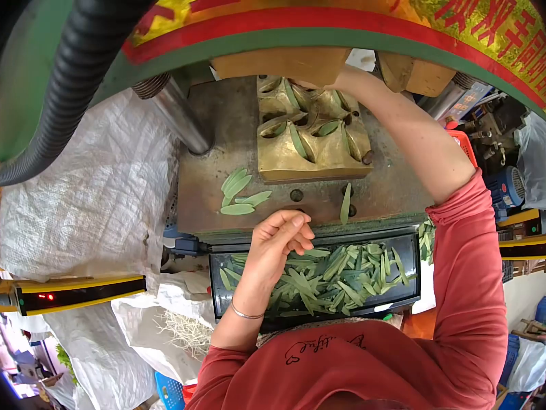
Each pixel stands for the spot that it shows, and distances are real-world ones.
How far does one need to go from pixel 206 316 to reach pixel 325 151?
0.465 meters

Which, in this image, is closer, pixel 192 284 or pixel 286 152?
pixel 286 152

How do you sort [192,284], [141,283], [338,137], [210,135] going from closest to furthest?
1. [338,137]
2. [141,283]
3. [210,135]
4. [192,284]

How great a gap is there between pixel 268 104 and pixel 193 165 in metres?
0.172

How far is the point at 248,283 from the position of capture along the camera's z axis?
0.917ft

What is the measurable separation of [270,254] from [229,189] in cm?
13.2

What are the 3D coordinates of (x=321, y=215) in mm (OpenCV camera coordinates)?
(75, 17, 321)

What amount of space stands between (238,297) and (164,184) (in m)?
0.295

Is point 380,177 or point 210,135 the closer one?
point 380,177

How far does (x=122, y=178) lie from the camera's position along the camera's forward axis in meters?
0.267

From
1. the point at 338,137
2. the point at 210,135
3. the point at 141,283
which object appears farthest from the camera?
the point at 210,135

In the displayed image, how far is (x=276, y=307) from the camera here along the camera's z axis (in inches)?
16.33

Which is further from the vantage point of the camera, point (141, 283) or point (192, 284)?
point (192, 284)

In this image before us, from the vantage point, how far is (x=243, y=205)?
33.2 centimetres

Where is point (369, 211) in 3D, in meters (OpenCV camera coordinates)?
(0.158, 0.010, 0.322)

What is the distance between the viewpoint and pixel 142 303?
416 mm

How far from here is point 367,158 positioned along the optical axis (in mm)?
265

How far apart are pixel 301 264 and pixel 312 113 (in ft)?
1.004

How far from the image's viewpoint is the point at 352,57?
0.180 m

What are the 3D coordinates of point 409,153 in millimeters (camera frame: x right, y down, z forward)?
(154, -59, 197)

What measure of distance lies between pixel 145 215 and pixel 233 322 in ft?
0.813

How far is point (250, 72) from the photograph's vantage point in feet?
0.387

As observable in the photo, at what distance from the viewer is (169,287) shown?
1.436 ft
